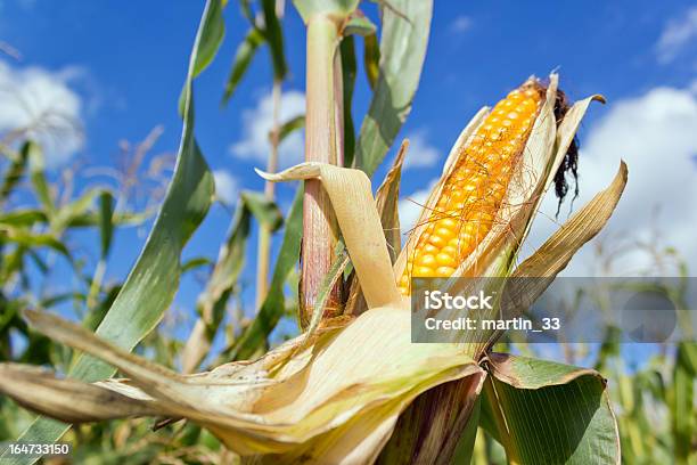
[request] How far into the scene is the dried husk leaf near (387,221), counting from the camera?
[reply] 22.6 inches.
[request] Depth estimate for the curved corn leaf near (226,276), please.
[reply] 41.1 inches.
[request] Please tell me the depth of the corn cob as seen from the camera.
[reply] 22.8 inches.
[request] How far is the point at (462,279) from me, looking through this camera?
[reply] 21.0 inches.
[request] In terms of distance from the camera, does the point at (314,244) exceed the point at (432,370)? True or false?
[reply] True.
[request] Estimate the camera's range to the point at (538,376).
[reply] 20.1 inches.
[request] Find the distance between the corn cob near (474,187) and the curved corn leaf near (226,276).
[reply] 20.9 inches.
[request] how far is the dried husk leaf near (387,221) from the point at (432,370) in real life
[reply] 5.7 inches.
